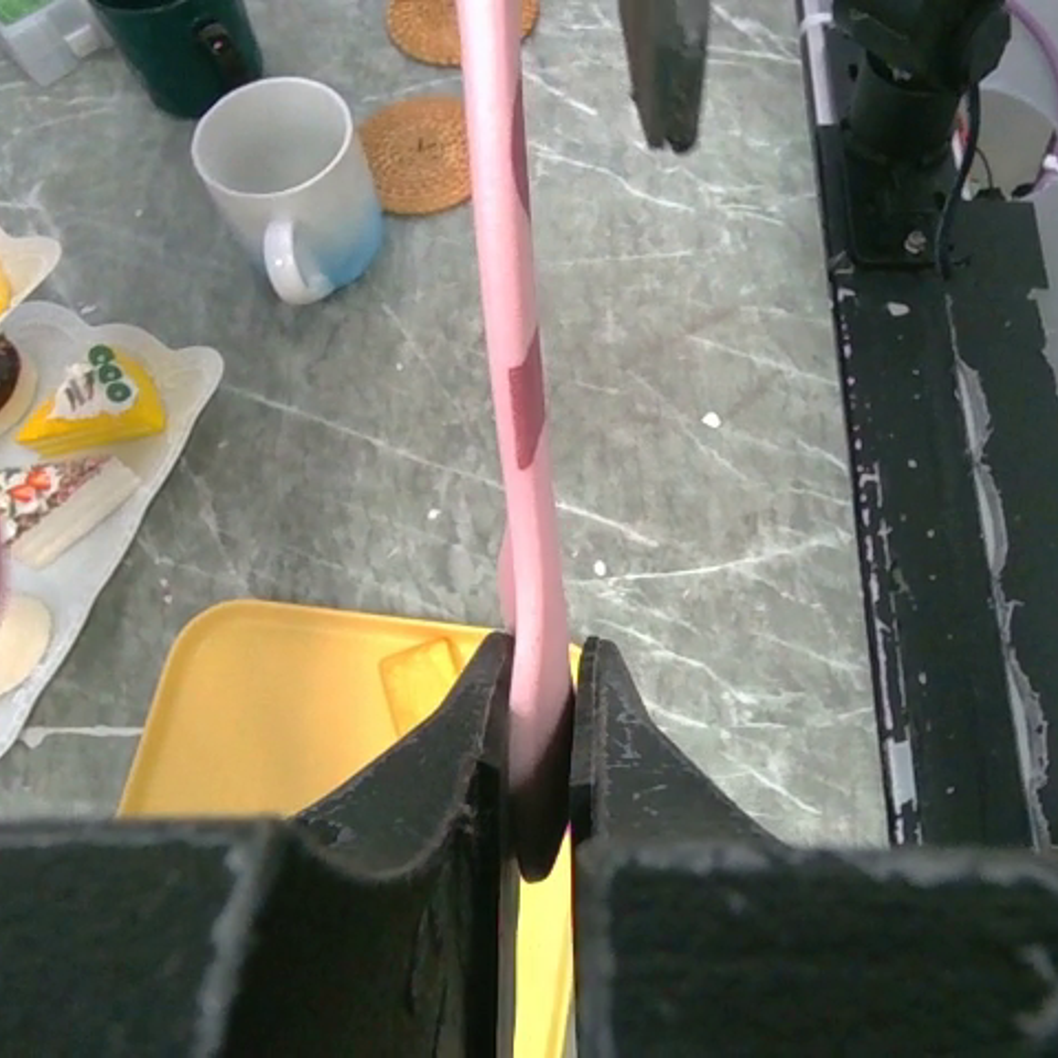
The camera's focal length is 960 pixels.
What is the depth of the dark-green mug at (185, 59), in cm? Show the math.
True size ≈ 8.2 cm
Edge pixels: (126, 59), (261, 59)
Apparent size = 261 - 126 = 135 px
Distance = focal length · true size / apparent size = 960 · 8.2 / 135 = 58.3 cm
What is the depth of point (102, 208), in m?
0.612
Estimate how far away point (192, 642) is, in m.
0.483
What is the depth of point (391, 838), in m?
0.072
